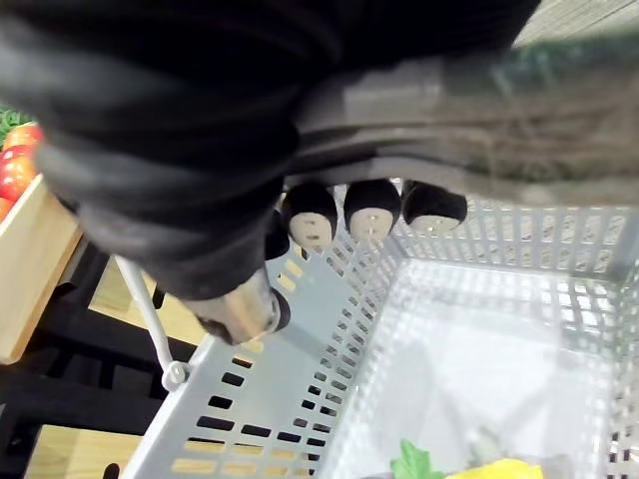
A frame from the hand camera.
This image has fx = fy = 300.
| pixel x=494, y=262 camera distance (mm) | 312 |
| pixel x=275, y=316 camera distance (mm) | 112 |
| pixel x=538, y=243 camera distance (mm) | 265 |
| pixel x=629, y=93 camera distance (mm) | 48 |
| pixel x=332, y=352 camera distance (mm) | 280 |
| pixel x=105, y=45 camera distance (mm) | 37 |
